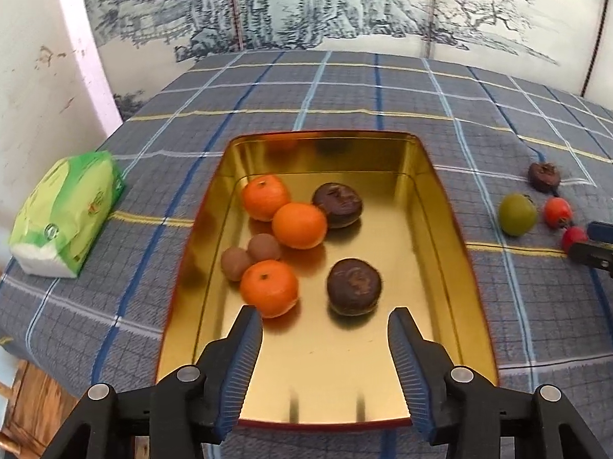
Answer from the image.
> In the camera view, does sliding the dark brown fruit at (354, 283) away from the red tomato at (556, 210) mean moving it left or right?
left
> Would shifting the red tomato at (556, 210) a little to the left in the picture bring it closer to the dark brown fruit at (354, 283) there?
yes
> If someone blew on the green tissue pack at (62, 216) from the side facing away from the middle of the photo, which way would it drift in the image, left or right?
right
